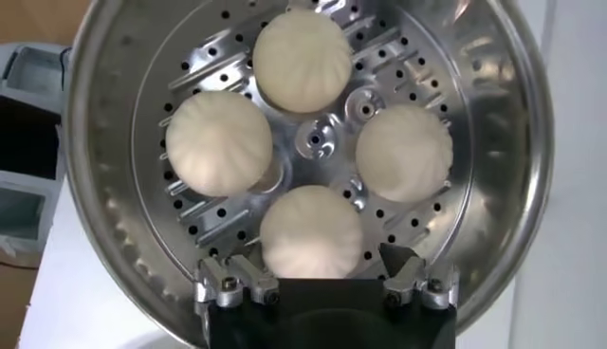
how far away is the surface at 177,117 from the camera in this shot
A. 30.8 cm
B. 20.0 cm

B

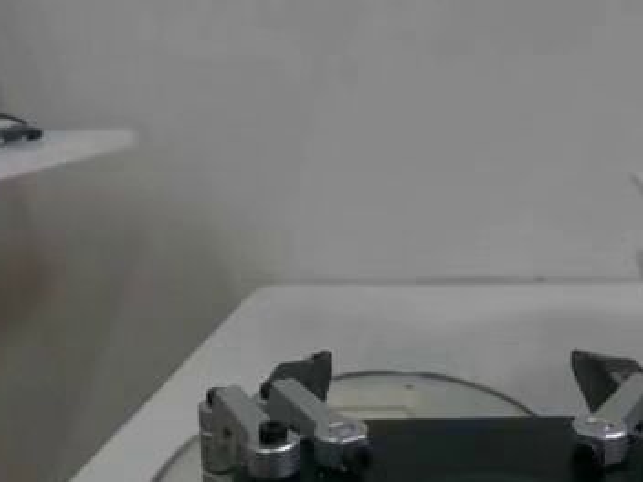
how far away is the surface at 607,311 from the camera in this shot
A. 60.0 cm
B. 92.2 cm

A

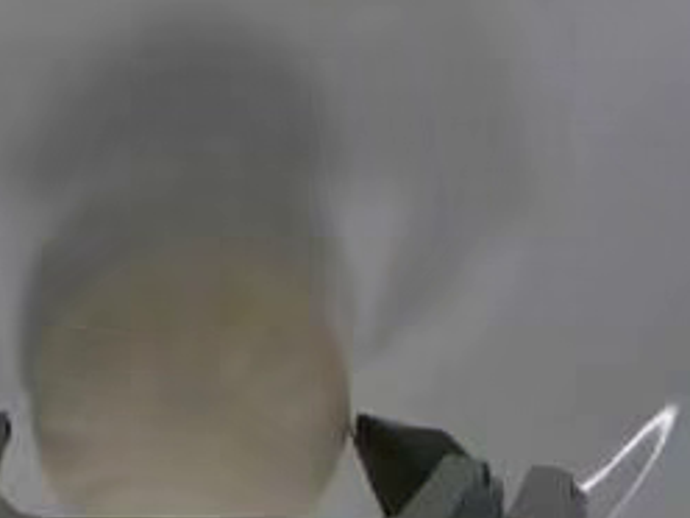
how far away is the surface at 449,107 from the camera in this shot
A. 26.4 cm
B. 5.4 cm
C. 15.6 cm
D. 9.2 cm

A

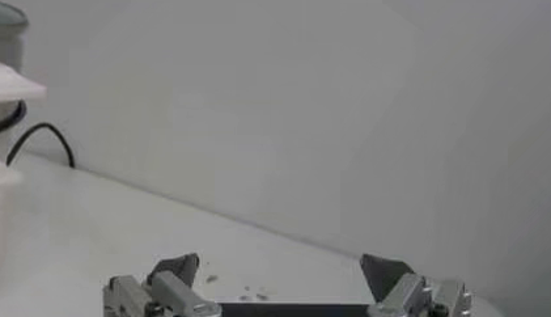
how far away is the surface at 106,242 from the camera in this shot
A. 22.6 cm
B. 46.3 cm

B

